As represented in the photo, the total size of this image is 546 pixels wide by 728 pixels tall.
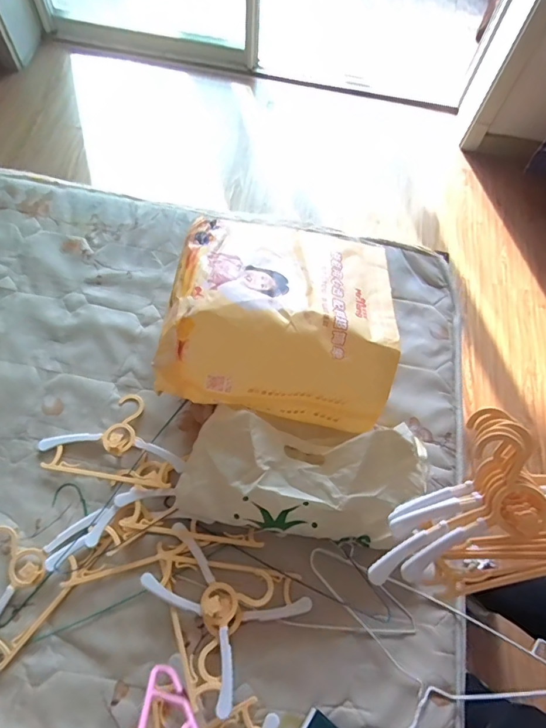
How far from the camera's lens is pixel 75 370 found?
2.840ft

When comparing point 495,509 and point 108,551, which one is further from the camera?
point 108,551

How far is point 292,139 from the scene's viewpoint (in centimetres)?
178.4

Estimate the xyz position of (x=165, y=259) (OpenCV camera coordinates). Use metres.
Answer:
(-0.230, -0.224, 0.973)

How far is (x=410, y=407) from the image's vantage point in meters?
0.869

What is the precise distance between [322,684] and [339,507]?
0.271 metres

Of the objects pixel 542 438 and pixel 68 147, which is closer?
pixel 542 438

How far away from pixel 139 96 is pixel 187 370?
173.2cm

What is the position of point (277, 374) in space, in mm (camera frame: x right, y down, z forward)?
(7, 17, 719)

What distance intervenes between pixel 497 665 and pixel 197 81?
2223 millimetres

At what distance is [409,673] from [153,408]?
0.597m

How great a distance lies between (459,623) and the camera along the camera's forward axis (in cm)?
74.1

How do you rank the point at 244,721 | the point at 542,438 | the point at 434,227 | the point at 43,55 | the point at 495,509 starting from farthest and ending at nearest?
1. the point at 43,55
2. the point at 434,227
3. the point at 542,438
4. the point at 244,721
5. the point at 495,509

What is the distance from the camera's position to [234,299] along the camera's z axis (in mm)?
706

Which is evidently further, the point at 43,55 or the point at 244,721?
the point at 43,55

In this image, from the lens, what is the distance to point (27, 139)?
1.692 m

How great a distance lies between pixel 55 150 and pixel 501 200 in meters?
1.661

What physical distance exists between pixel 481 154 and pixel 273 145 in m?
0.805

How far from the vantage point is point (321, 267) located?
80.7cm

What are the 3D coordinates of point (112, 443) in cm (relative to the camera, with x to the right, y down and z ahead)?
(-28.1, 13.8, 79.4)

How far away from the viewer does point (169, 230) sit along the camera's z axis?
99.0 centimetres

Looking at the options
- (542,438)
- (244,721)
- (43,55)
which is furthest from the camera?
(43,55)

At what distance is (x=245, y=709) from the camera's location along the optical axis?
66.1 cm
